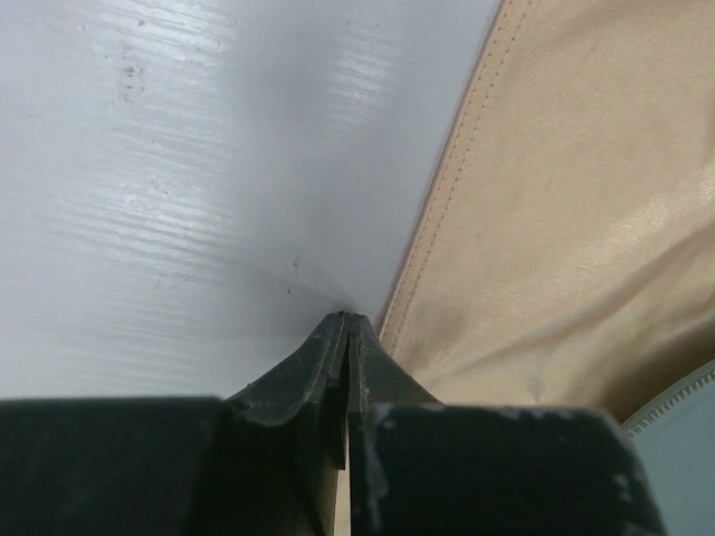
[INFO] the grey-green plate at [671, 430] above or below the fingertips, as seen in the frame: below
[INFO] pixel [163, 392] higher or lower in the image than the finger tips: lower
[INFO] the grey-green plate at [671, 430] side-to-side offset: right: 0.140 m
